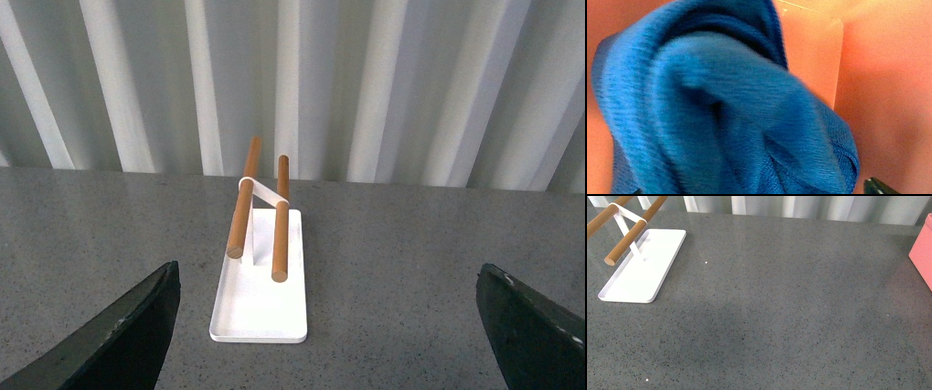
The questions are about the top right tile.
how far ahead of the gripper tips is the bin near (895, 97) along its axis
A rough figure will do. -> About 0.08 m.
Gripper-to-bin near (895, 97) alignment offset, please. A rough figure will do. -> 0.09 m to the right; 0.00 m up.
